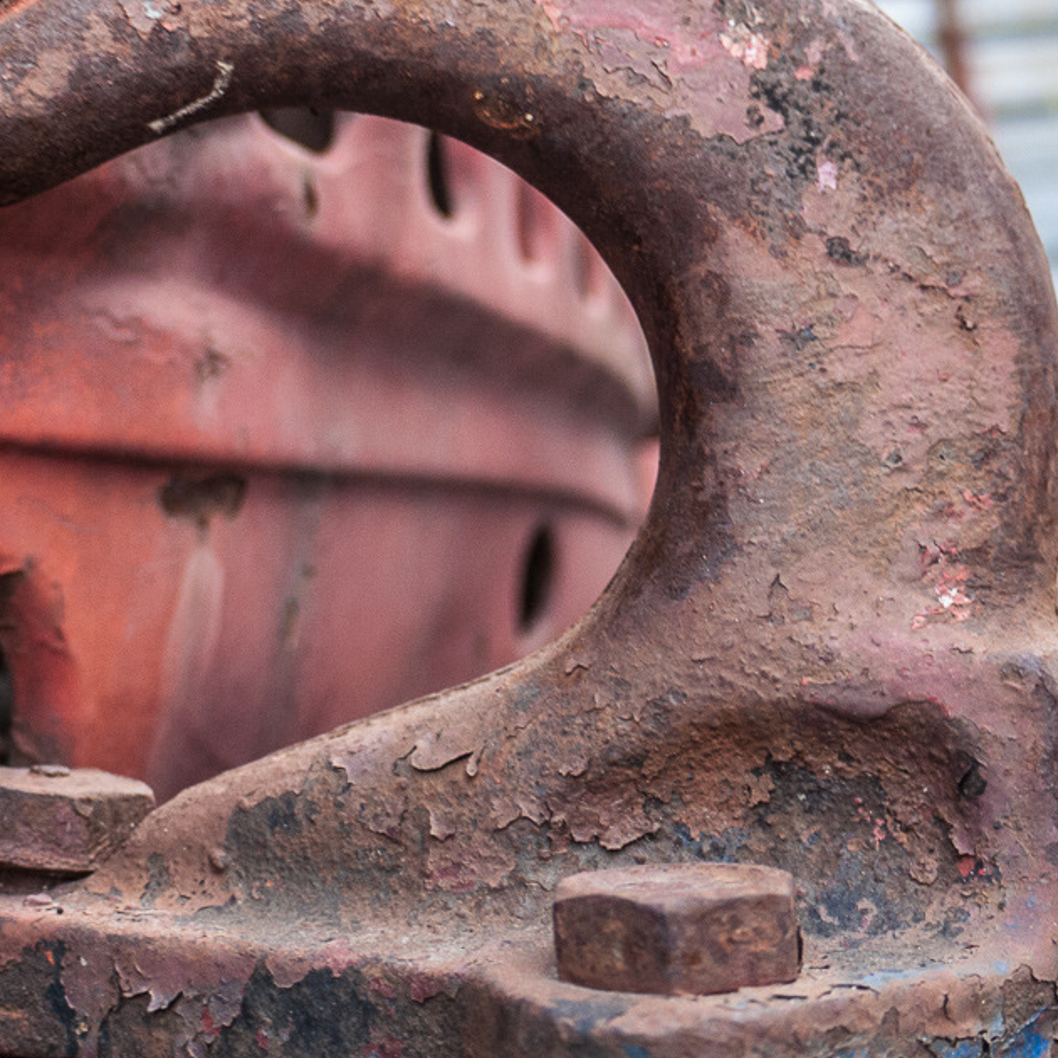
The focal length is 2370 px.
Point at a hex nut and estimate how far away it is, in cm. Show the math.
Position in the image: (679, 926)
Edges: (555, 929), (796, 924)
Size in pixels = sqrt((796 - 555)^2 + (929 - 924)^2) = 241 px
True size: about 2.6 cm
Depth = focal length * true size / size in pixels = 2370 * 2.6 / 241 = 25.6 cm
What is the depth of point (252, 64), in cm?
29.6
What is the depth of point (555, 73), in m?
0.30
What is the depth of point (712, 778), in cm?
28.8
